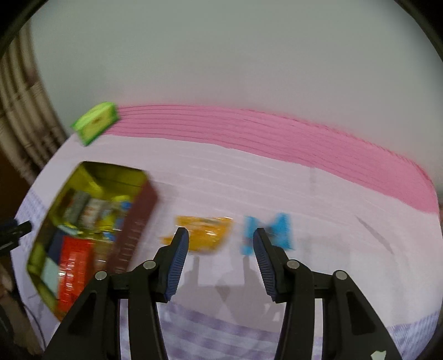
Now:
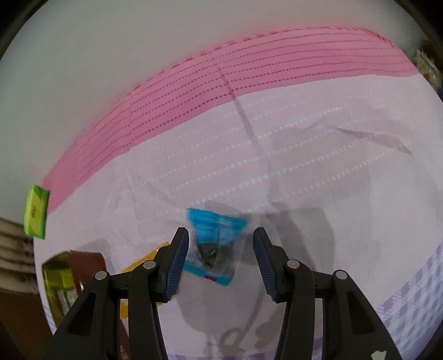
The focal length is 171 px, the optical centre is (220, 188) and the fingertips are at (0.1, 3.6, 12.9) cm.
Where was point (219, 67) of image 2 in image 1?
[310, 139]
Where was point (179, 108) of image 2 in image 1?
[275, 149]
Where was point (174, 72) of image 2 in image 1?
[283, 122]
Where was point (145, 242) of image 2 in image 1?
[213, 208]
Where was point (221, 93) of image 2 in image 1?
[305, 157]
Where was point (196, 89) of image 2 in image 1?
[291, 144]
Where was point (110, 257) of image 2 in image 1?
[168, 199]
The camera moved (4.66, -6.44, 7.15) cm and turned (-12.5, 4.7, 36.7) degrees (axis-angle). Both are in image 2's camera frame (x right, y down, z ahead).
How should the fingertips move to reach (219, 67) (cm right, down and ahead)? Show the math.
In image 1: (310, 139)
Lens distortion: too large to triangulate
Estimated depth ~ 19.2 cm
Right of the camera ~ -0.1 cm
Down from the camera ~ -16.5 cm
Offset = (right, down, depth) - fingertips = (-0.1, -16.5, 19.2) - (0.1, 3.6, 12.9) = (-0.2, -20.1, 6.3) cm
Would the fingertips close on that exact spot? no
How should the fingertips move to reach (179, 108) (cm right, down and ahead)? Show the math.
In image 1: (275, 149)
Lens distortion: too large to triangulate
Estimated depth ~ 18.7 cm
Right of the camera ~ -4.9 cm
Down from the camera ~ -9.5 cm
Offset = (right, down, depth) - fingertips = (-4.9, -9.5, 18.7) - (0.1, 3.6, 12.9) = (-5.0, -13.1, 5.8) cm
Would the fingertips close on that exact spot? no
